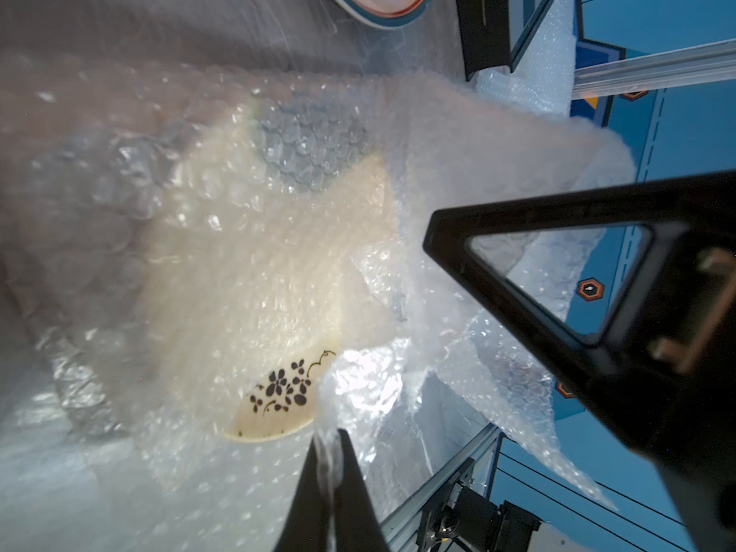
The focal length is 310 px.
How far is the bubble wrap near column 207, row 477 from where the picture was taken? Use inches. 5.6in.
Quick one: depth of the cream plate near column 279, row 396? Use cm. 17.0cm.
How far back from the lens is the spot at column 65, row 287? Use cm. 8.6cm.
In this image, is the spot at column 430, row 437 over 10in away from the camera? Yes.
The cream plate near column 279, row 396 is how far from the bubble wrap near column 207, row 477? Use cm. 4.8cm.
